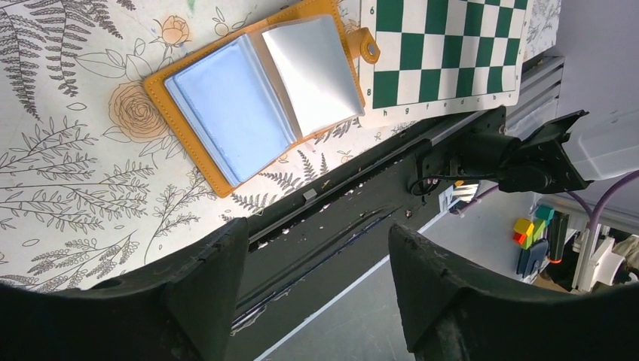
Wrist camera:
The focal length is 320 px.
**Question:** Out of the card holder near (227, 113) and pixel (463, 101), which is closer in?
**Answer:** The card holder near (227, 113) is nearer.

**Question:** depth from camera for pixel (521, 241)
**Answer:** Roughly 68.1 cm from the viewpoint.

**Question:** Answer this for the image: pixel (141, 119) closer to the camera than pixel (487, 48)? Return a boolean.
**Answer:** true

**Question:** Measure the straight-line distance from pixel (240, 43) to the card holder near (227, 113).
**Answer:** About 5.2 cm apart.

